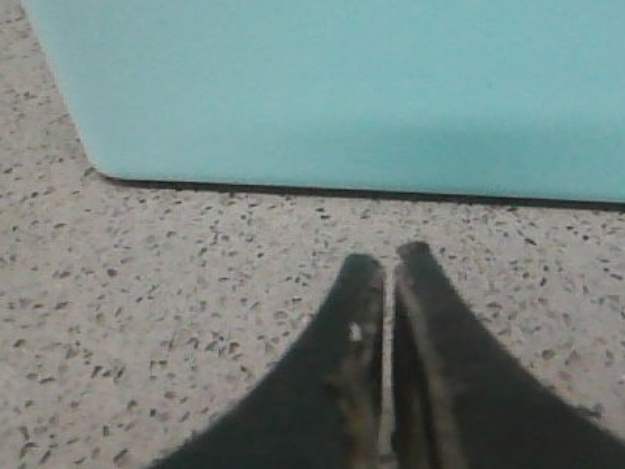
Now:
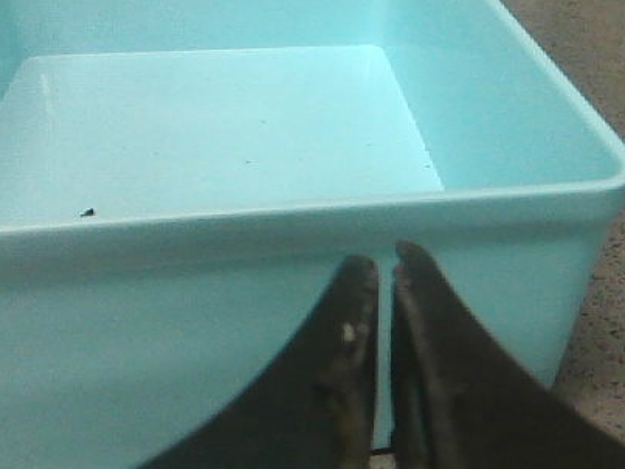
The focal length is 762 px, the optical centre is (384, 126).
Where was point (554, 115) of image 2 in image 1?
out of view
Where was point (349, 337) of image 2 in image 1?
on the gripper
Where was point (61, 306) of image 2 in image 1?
out of view
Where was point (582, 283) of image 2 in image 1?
out of view
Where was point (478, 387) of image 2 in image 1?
on the gripper
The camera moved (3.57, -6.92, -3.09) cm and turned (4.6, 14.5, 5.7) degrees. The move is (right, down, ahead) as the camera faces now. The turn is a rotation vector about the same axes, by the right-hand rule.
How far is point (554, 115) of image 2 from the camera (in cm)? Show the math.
Match in image 1: out of view, so can't triangulate
Estimated depth ≈ 24.5 cm
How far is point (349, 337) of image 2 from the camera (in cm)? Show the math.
Match in image 1: it moves with the camera, so can't triangulate
Estimated depth ≈ 8.5 cm
